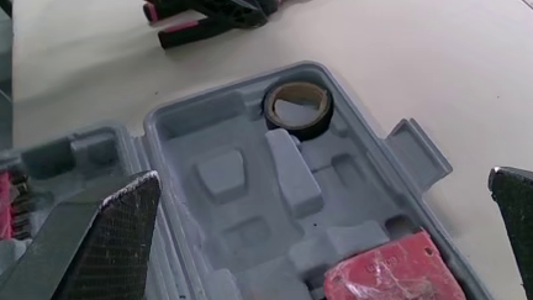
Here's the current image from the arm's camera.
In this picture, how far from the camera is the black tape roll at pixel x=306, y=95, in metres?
0.308 m

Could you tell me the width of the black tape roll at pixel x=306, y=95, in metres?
0.044 m

